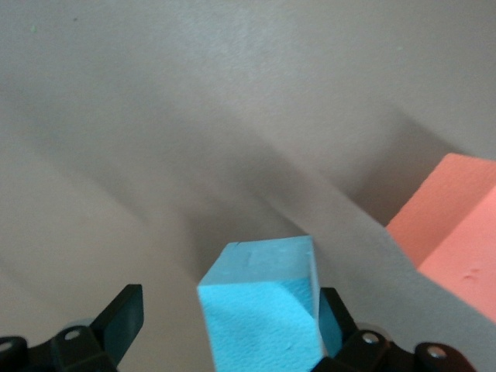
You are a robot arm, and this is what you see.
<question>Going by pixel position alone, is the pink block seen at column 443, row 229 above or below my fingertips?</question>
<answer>above</answer>
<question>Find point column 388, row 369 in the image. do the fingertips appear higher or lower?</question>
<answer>higher</answer>
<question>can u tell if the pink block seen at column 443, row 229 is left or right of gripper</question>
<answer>right</answer>
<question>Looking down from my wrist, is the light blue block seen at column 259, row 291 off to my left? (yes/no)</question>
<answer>no</answer>
